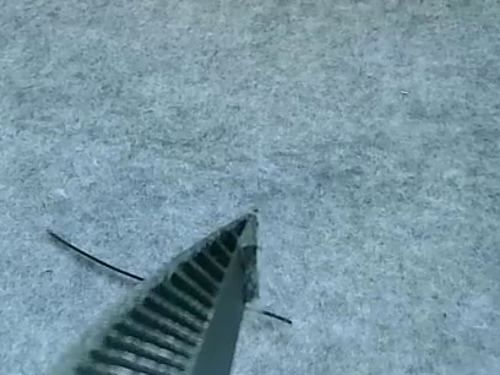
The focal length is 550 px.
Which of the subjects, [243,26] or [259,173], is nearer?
[259,173]

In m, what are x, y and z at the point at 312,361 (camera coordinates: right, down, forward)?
(0.022, 0.062, 0.203)

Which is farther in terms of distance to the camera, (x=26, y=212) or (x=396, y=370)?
(x=26, y=212)

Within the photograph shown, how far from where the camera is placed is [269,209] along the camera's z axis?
0.737 feet

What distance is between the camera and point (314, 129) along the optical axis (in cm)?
23.2

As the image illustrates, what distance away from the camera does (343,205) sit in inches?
8.62

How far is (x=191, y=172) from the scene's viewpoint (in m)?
0.24

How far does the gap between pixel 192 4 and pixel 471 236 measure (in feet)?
0.55

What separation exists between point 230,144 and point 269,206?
1.32 inches

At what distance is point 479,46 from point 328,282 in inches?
4.70

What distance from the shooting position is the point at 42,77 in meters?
0.27

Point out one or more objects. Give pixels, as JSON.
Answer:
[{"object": "thin black strand", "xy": [89, 256]}]

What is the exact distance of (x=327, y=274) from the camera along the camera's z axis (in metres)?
0.21

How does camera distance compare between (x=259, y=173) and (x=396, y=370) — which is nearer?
(x=396, y=370)

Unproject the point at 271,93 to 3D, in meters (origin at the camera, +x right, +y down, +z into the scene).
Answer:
(0.009, -0.041, 0.242)

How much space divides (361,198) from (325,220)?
1.7cm

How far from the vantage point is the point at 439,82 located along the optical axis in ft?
0.75

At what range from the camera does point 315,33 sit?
248mm
